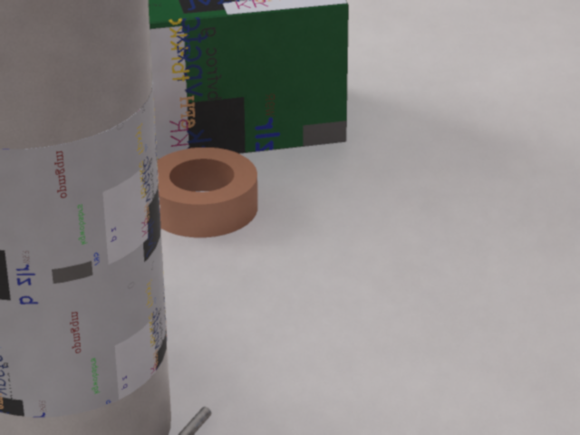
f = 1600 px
- distance camera to the spot at pixel (219,333): 70.9 cm
- distance camera to the box near (248,73): 81.8 cm
- distance camera to the spot at pixel (47,224): 55.3 cm
- distance camera to the spot at pixel (299,48): 81.7 cm
- distance camera to the spot at pixel (190,145): 83.3 cm
- distance camera to the spot at pixel (7,376): 58.9 cm
- camera proximity the spot at pixel (49,393) vs the spot at pixel (245,373): The spot at pixel (49,393)
